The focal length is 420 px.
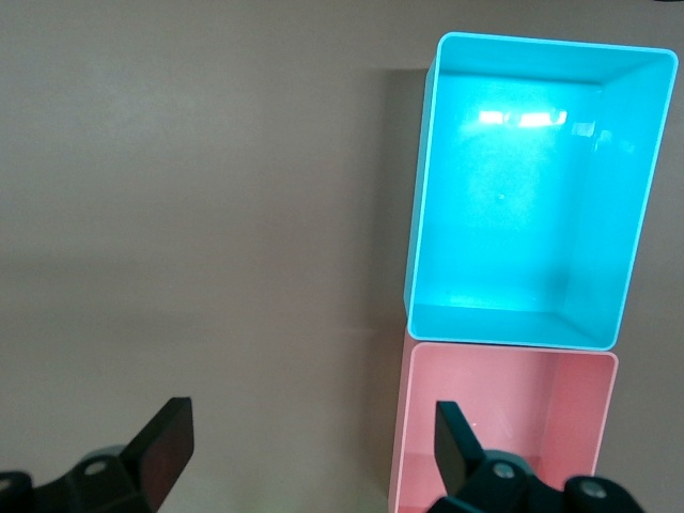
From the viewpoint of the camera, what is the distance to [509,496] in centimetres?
9.5

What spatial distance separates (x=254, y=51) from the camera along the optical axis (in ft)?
1.621

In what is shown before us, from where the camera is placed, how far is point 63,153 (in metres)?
0.517

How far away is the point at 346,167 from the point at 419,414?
1.180 feet

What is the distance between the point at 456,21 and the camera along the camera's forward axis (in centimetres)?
48.9

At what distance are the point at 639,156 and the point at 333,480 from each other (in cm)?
58.0

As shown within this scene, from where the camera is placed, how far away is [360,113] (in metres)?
0.509

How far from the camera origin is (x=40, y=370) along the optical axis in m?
0.576

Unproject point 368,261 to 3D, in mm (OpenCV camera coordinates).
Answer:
(31, 4, 547)

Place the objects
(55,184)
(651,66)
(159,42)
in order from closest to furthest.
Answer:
(651,66), (159,42), (55,184)

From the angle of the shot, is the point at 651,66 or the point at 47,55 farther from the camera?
the point at 47,55

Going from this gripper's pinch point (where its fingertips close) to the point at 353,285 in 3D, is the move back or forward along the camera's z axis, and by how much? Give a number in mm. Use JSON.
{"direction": "forward", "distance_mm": 390}

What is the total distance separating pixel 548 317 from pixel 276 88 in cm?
45.9

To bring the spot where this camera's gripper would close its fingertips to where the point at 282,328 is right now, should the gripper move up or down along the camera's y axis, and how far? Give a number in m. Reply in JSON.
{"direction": "down", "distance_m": 0.036}

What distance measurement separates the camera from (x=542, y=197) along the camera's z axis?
1.739 feet

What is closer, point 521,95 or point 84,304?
point 521,95

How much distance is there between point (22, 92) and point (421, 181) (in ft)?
1.626

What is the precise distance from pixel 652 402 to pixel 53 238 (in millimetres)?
859

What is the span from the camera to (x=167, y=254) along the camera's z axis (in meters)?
0.544

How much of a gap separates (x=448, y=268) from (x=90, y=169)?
479 mm

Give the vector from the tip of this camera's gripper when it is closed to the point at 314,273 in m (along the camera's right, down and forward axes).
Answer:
(-0.029, -0.040, 0.386)

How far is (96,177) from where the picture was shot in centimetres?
52.3

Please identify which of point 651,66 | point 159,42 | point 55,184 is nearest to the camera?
point 651,66

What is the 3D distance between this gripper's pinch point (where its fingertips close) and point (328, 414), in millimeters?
459

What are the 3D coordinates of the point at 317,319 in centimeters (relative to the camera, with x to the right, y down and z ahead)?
(-3.6, 8.3, 56.3)

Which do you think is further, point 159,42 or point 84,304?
point 84,304

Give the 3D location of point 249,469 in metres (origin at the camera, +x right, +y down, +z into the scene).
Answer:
(-0.141, 0.314, 0.610)
